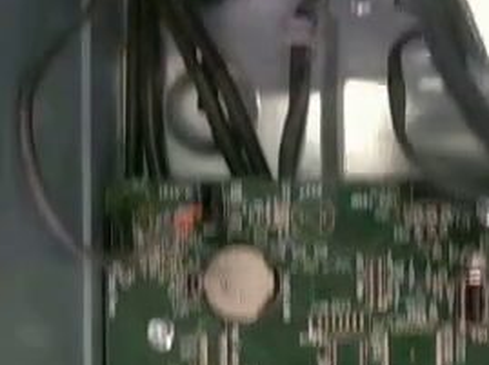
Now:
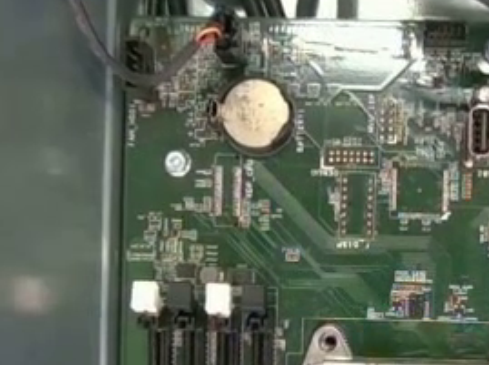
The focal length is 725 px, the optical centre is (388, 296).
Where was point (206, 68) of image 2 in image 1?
[186, 234]
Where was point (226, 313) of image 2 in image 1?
out of view
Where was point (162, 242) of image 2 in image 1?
out of view
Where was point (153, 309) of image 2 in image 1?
out of view
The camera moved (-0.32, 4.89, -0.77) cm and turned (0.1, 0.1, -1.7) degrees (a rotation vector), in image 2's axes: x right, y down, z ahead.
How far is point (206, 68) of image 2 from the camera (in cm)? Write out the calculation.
Match in image 1: (186, 234)
Lens distortion: small
With the camera's turn undone = (186, 234) rotated by (-0.1, -0.1, 1.7) degrees = (187, 229)
Shift in y = 229 - 68 = 161 px
Pixels from centre = 229 - 296 = -67 px
Depth = (focal length × move down - pixels from centre × move ahead) / shift = (725 × 4.89 - (-67) × (-0.77)) / 161 = (3545.25 - 51.59) / 161 = 3493.66 / 161 = 21.7 cm
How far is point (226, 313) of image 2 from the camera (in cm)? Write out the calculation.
Match in image 1: out of view, so can't triangulate
Depth ≈ 19.9 cm
